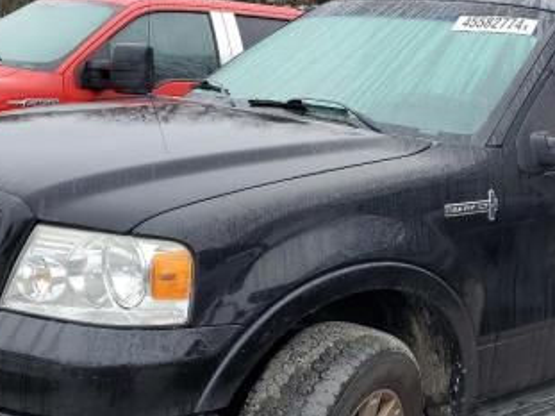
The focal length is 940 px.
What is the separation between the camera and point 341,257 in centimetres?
260

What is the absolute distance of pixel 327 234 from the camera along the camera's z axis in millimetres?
2585

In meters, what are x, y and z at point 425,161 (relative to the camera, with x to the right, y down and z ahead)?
(0.46, -0.15, 2.93)

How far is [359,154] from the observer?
2.88m

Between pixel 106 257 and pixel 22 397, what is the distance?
38cm

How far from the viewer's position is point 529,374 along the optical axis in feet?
10.9

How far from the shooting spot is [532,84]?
3226mm

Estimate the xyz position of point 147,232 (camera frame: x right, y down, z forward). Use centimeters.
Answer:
(-32, 6, 234)

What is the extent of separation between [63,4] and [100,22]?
689 mm

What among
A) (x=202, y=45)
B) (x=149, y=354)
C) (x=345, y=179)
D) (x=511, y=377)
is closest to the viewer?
(x=149, y=354)

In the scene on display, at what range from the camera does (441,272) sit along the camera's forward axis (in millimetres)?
2870

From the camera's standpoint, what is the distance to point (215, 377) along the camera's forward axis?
2.37m

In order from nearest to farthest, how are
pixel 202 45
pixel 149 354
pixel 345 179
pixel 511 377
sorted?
pixel 149 354
pixel 345 179
pixel 511 377
pixel 202 45

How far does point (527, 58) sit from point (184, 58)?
380 centimetres

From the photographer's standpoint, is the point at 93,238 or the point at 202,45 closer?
the point at 93,238

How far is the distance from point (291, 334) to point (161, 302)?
0.49 meters

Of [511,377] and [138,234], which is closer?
[138,234]

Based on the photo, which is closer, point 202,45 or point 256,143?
point 256,143

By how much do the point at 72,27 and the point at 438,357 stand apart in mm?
4238

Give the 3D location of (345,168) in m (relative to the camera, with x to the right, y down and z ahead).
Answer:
(0.20, -0.11, 2.77)

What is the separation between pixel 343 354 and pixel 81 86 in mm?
3888

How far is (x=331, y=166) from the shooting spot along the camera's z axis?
2754 mm

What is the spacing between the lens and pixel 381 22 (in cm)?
381
